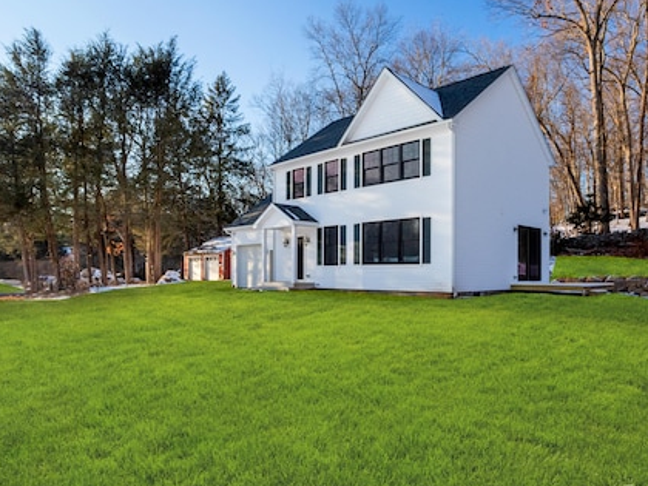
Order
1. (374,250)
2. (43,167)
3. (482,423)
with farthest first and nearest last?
(43,167), (374,250), (482,423)

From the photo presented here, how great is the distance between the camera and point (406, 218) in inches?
527

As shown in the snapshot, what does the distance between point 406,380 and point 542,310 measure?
552 centimetres

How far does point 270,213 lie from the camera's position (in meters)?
17.1

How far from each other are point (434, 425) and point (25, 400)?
3.94 m

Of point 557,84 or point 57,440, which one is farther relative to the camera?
point 557,84

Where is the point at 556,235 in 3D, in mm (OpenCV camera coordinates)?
(12721, -404, 23898)

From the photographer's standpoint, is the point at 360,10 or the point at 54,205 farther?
the point at 360,10

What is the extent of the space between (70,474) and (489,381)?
367 centimetres

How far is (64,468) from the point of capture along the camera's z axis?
10.3 feet

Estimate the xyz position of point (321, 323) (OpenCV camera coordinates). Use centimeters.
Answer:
(-2, 150, 841)

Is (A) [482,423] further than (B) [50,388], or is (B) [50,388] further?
(B) [50,388]

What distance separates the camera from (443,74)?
30.0 m

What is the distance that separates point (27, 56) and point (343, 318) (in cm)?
2231

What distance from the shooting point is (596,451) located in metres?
2.94

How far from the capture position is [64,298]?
18.4 metres

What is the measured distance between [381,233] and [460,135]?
3.70 m

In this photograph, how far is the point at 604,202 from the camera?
77.0 ft

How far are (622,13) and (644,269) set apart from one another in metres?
17.8

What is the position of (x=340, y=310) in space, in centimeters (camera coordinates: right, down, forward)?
(38, 150, 988)

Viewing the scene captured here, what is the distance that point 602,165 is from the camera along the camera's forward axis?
23320 millimetres

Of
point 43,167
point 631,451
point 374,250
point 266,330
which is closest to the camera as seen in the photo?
point 631,451

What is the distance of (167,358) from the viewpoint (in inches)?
243
